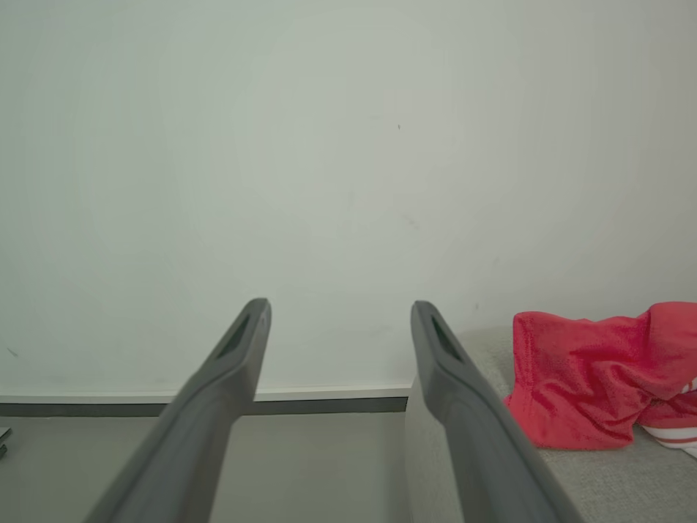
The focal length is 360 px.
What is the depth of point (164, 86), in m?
0.575
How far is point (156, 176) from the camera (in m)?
0.632
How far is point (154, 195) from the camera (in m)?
0.645
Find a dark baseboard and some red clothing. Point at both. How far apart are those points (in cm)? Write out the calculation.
Dark baseboard: pixel (384, 404), depth ≈ 80.7 cm
Red clothing: pixel (608, 371), depth ≈ 26.5 cm
Difference in the image plane ≈ 23.0 cm
Depth difference = 80.7 − 26.5 = 54.2 cm
Straight-line distance = √(difference in the image plane² + depth difference²) = √(23.0² + 54.2²) = 58.9 cm
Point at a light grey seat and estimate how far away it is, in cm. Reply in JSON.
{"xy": [640, 483], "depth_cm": 23.8}
